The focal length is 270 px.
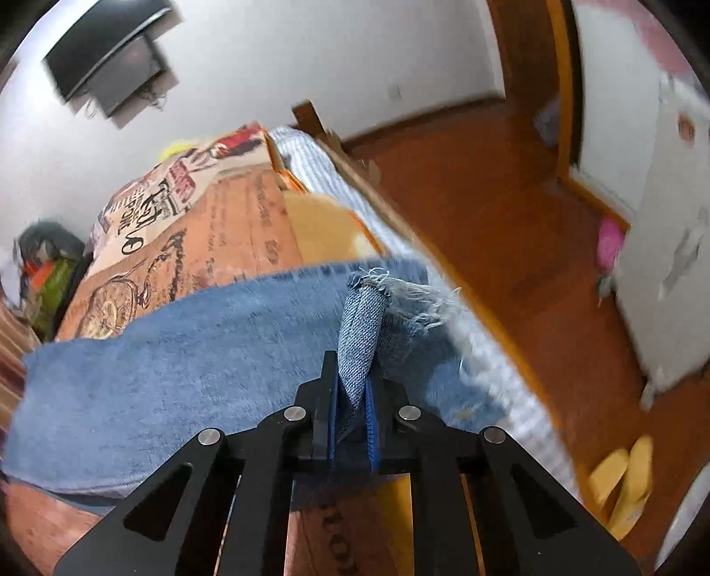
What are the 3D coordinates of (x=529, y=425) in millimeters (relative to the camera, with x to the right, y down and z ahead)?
(139, 107, 166)

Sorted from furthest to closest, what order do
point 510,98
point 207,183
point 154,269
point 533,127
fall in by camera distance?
1. point 510,98
2. point 533,127
3. point 207,183
4. point 154,269

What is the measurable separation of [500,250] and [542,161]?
67.6 cm

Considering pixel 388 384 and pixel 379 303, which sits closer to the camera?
pixel 388 384

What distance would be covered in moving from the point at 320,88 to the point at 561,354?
5.205 ft

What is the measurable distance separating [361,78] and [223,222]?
1.494 metres

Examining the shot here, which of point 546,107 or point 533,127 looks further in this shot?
point 533,127

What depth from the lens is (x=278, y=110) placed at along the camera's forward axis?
1.213 meters

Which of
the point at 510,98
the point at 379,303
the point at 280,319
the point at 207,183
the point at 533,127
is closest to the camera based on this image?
the point at 379,303

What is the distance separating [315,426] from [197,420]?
0.301ft

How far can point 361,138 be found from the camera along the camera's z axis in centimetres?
149.7

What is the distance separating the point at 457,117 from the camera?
4.761 ft

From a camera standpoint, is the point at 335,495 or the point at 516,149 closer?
the point at 335,495

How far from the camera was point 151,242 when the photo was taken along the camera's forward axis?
329 millimetres

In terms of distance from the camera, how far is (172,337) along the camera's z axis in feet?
0.502

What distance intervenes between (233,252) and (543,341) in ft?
2.415

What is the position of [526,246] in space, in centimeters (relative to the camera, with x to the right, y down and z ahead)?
(56.6, -13.9, 77.6)

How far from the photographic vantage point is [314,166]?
504 mm

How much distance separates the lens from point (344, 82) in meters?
1.214

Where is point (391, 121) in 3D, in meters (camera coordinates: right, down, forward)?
(0.233, -1.037, 1.482)

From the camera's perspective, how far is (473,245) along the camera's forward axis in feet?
2.778

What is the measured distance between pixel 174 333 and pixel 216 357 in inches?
1.68

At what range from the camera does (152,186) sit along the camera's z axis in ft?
1.741
